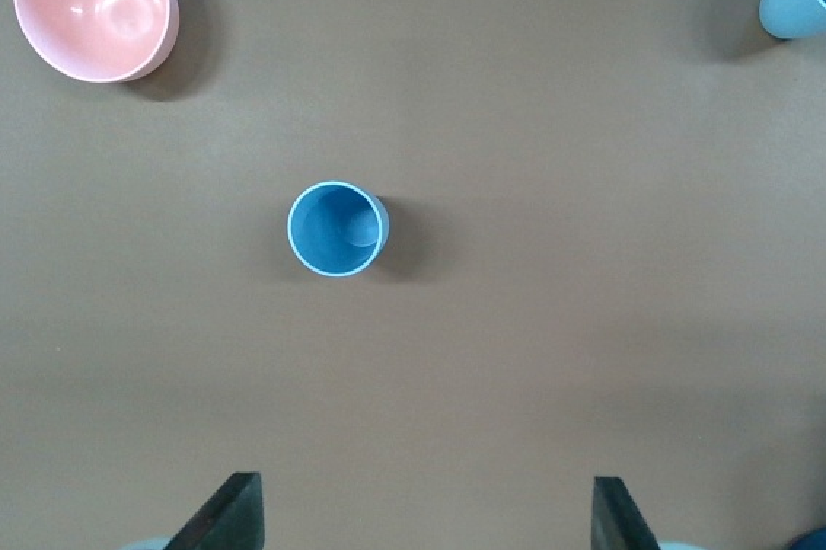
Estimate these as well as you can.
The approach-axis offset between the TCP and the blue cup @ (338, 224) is 40.8 cm.
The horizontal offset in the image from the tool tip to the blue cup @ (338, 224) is 11.6 cm to the left.
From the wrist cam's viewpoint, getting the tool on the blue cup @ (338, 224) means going up.
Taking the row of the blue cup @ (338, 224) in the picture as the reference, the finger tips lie below it.
